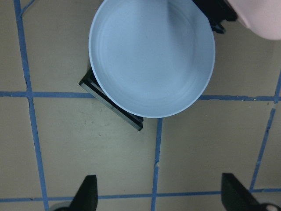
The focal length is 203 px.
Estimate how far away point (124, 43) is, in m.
0.321
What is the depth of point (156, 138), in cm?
39.6
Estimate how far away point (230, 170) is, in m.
0.450
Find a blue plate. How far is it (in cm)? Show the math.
Pixel: (151, 57)
Opposite edges: (90, 65), (213, 65)
Apparent span = 213 - 90 = 123 px
Physical span ~ 18.5 cm
Depth = focal length * physical span / apparent span = 203 * 18.5 / 123 = 30.5 cm
